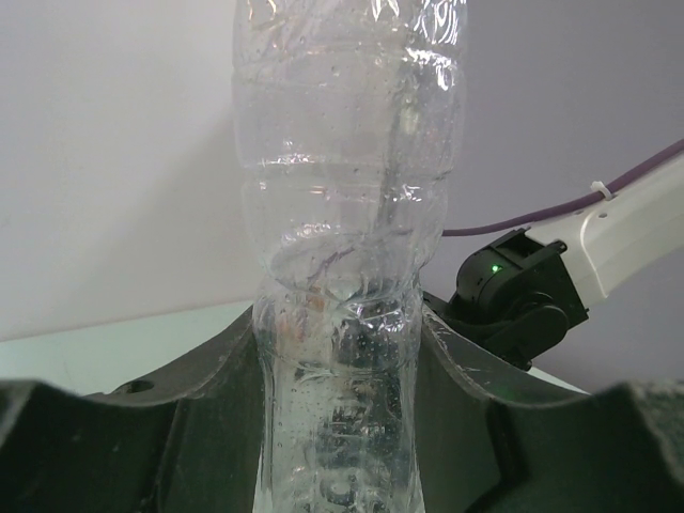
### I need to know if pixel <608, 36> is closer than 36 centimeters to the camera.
Nope

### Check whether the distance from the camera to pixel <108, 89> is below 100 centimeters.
Yep

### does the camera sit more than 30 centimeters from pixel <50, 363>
Yep

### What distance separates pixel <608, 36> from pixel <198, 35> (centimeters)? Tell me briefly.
About 67.9 centimeters, straight-line.

